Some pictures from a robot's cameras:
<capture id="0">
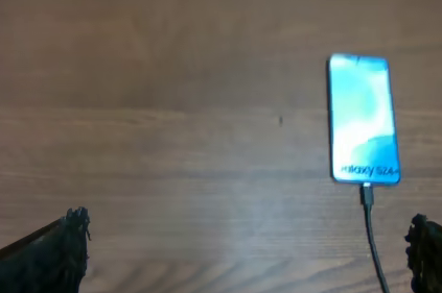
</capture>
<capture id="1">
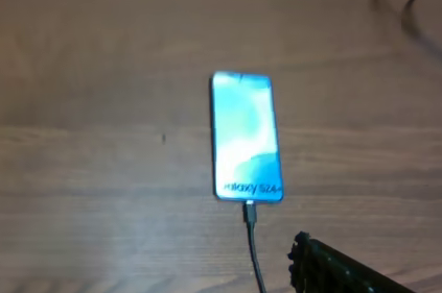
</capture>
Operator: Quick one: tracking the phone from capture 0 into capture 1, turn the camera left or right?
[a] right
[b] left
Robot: [b]
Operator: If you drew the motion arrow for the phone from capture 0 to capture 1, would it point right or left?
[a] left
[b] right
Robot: [a]
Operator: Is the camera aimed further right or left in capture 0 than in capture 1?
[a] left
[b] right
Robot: [a]
